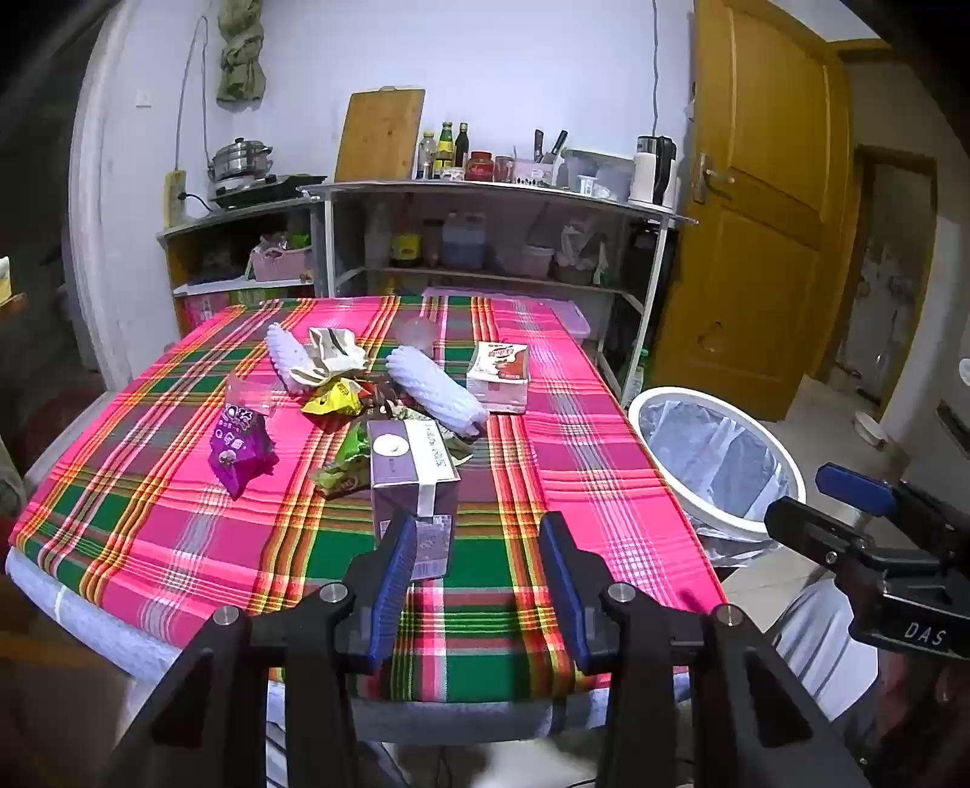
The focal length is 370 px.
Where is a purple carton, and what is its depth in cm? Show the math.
Location: (412, 469)
Edges: (371, 501), (457, 496)
Size in pixels = sqrt((457 - 371)^2 + (501 - 496)^2) = 86 px
Actual size ≈ 3.6 cm
Distance = focal length * actual size / size in pixels = 370 * 3.6 / 86 = 15.5 cm
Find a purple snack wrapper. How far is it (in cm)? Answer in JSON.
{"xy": [240, 444], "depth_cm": 22.0}
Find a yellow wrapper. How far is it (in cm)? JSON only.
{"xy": [338, 395], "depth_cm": 28.4}
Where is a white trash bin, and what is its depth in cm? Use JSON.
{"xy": [719, 460], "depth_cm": 44.7}
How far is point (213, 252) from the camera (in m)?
1.033
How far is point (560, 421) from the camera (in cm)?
31.9
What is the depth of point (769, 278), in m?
1.012
